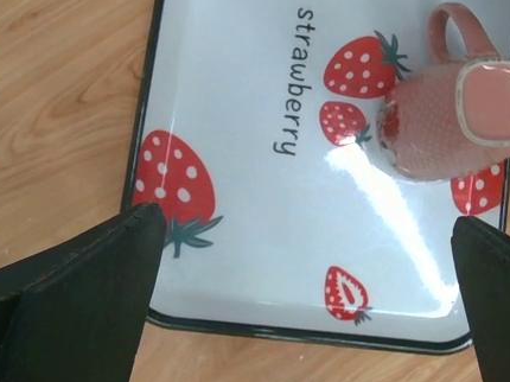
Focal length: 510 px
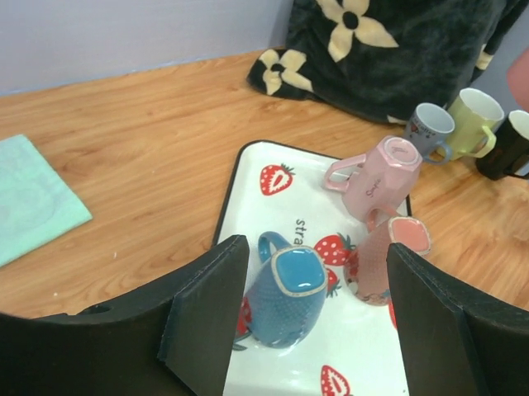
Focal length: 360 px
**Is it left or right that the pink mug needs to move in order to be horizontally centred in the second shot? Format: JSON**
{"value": "left"}

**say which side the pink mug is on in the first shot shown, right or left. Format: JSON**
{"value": "right"}

